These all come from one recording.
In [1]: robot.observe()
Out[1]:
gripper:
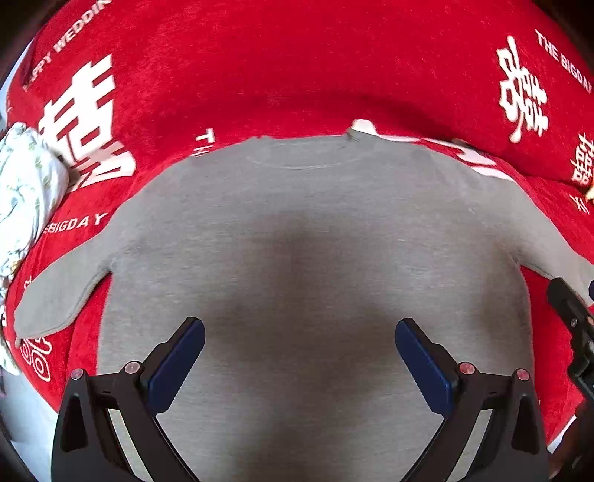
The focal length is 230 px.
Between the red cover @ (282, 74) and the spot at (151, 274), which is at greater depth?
The red cover @ (282, 74).

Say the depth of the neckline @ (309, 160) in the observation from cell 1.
252 millimeters.

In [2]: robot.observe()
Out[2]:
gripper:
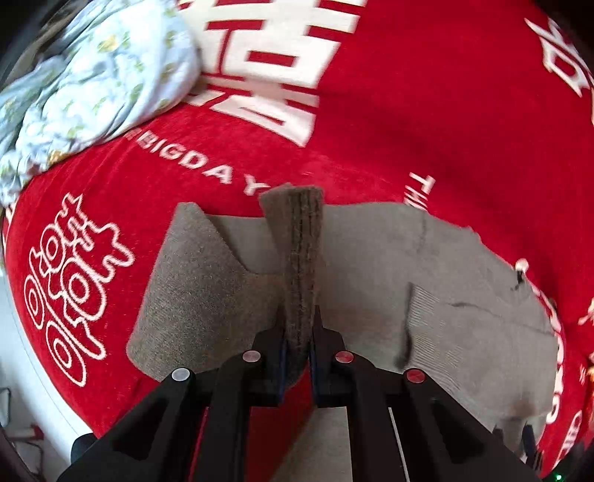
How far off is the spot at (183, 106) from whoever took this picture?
278 millimeters.

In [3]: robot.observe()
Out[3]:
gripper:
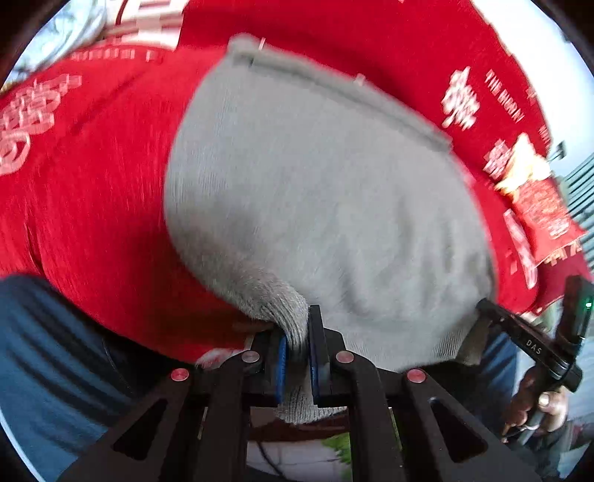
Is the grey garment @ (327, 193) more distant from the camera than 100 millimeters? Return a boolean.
True

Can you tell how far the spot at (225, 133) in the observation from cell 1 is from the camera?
318 millimeters.

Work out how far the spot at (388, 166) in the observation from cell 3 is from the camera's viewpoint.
194 millimeters.

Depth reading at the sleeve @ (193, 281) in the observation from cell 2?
170 millimeters.

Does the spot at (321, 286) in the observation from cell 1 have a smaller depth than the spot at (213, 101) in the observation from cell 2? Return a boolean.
True

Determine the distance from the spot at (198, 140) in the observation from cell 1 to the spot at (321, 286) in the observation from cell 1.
328 millimeters.

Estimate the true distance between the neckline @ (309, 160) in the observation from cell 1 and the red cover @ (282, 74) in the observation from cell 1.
126 millimeters.

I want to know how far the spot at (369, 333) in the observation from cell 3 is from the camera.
143 millimeters.

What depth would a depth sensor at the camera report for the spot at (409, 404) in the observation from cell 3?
51 millimeters.

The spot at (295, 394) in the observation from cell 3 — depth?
92 millimeters.

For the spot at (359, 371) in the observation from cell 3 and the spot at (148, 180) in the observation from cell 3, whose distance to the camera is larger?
The spot at (148, 180) in the observation from cell 3.

